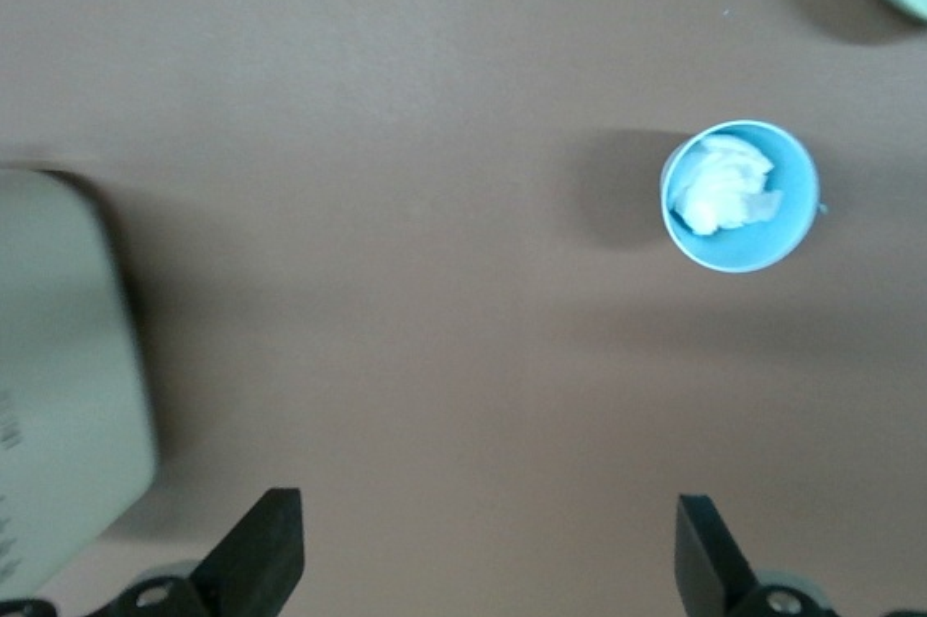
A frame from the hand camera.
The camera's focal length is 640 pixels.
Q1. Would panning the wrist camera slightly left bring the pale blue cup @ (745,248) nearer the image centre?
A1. No

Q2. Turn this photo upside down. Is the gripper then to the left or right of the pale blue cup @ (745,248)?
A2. Right

